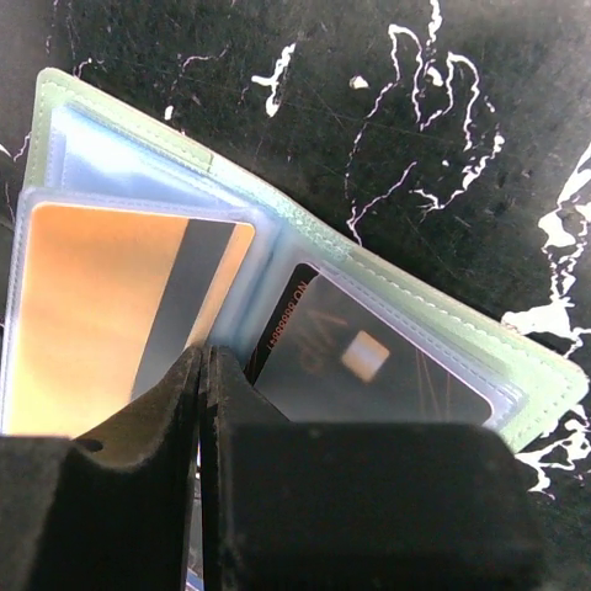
Q: If you ran np.fliplr on the photo, which side would the open card holder at (x=543, y=388) appear on, left or right?
A: Left.
Q: Suppose a robot must pull the open card holder at (x=543, y=388), not push it, so it ends up further off-centre in the image. Which side of the open card holder at (x=543, y=388) should the gripper hold, left or right?
A: Right.
